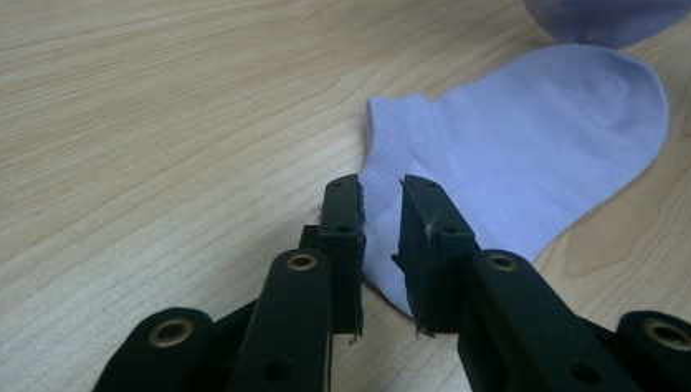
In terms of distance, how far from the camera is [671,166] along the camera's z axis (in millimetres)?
177

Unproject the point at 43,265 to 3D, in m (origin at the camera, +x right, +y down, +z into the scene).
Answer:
(-0.096, 0.022, 0.113)

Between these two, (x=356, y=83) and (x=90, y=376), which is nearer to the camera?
(x=90, y=376)

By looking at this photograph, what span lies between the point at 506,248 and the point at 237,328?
0.106m

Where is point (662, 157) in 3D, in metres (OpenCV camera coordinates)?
(0.160, -0.019, 0.179)

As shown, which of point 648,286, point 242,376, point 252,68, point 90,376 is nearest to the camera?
point 242,376

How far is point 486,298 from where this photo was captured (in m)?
0.061

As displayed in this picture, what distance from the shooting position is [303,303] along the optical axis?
0.060 metres

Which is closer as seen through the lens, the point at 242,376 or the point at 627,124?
the point at 242,376

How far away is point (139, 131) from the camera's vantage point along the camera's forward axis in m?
0.144

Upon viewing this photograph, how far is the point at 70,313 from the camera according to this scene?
10.8cm

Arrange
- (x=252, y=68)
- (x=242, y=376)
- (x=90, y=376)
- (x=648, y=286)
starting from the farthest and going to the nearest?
(x=252, y=68)
(x=648, y=286)
(x=90, y=376)
(x=242, y=376)

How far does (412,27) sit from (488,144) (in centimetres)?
9.1

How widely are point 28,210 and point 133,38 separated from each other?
9.4 cm

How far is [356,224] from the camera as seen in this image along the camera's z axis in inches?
3.07

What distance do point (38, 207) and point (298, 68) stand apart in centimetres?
11.8

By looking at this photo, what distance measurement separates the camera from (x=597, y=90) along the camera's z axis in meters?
0.188

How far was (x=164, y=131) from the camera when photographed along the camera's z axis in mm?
146

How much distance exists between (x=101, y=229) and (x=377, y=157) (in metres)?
0.099

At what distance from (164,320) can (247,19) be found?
17.5cm

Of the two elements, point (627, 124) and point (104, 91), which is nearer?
point (104, 91)

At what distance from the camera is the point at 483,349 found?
0.211 ft

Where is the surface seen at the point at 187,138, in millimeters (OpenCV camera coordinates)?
(-64, -24, 146)
